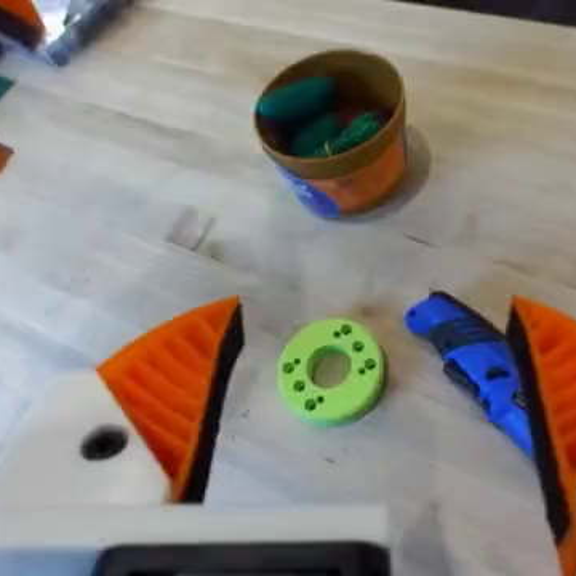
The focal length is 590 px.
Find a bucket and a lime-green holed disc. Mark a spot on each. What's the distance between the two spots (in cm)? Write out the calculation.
Bucket: at (343, 183), depth ~ 51.8 cm
Lime-green holed disc: at (332, 405), depth ~ 45.9 cm
Gap across the image ~ 18.5 cm
Depth gap = 51.8 - 45.9 = 5.9 cm
Total distance = sqrt(gap across the image**2 + depth gap**2) = sqrt(18.5**2 + 5.9**2) = 19.4 cm
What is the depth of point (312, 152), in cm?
55.6
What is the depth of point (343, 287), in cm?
53.5
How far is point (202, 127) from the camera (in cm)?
68.3
